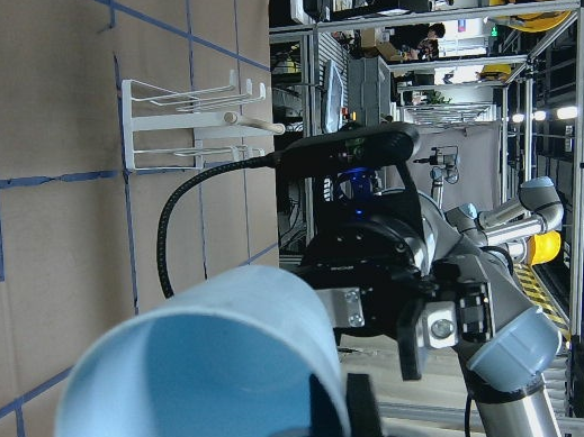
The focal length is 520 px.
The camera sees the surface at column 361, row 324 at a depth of 251 mm.
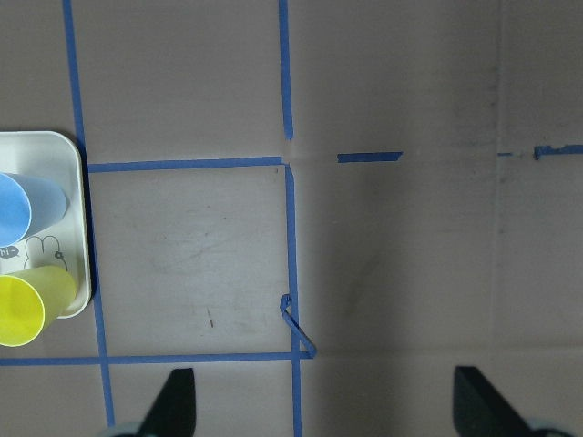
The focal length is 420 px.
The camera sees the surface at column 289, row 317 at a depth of 515 mm.
